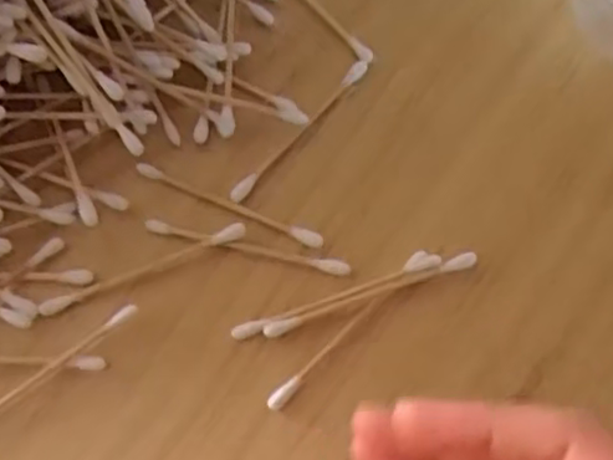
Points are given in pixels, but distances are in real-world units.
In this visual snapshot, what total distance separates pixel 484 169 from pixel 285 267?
0.254 feet

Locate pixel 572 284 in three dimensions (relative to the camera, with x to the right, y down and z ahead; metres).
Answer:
(0.088, 0.018, 0.273)

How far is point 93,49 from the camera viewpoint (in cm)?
28.1

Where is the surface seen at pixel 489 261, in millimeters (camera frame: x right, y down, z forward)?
(61, 11, 276)

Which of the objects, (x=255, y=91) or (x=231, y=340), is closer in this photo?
(x=231, y=340)

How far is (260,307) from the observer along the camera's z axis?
27.1 centimetres

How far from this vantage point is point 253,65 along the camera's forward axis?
30.7 cm

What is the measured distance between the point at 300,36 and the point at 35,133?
0.10 m

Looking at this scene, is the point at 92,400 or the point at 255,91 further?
the point at 255,91

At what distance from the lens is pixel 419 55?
11.98 inches

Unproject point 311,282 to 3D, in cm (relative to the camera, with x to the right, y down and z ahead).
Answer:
(0.2, 1.7, 27.3)

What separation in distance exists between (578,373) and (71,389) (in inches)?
6.34

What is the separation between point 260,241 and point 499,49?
0.377 feet

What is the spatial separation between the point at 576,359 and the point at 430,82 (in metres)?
0.11

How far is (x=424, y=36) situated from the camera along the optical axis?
30.7 centimetres

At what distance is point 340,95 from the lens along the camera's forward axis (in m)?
0.30

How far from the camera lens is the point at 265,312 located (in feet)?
0.89

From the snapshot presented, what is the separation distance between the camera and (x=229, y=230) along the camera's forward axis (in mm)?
278

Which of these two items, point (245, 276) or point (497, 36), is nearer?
point (245, 276)

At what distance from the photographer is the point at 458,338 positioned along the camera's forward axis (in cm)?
26.5

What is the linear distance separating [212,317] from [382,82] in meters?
0.10
